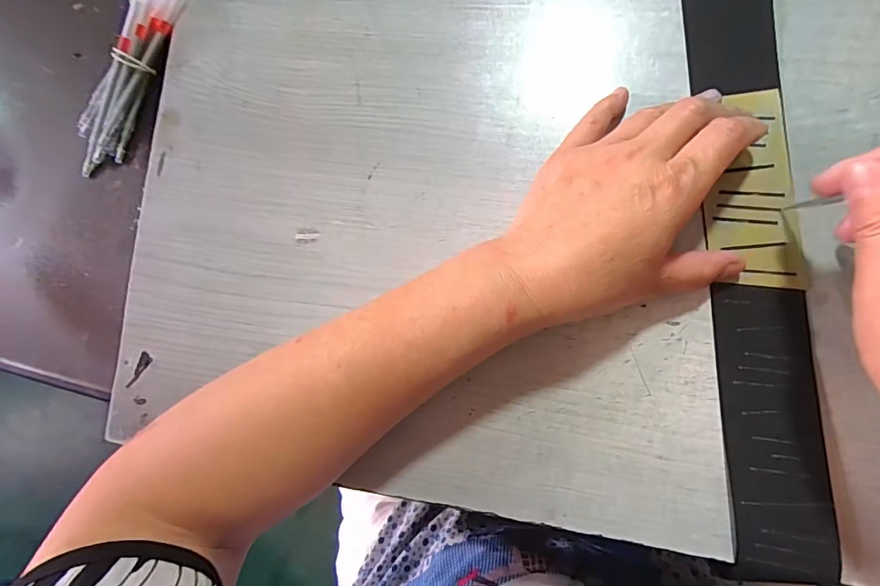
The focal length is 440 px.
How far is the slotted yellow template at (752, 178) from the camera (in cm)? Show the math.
Edge pixels: (731, 94), (761, 286)
True span ≈ 11.3 cm
Apparent span = √((761 - 731)² + (286 - 94)²) = 194 px
Distance = focal length · true span / apparent span = 440 · 11.3 / 194 = 25.6 cm
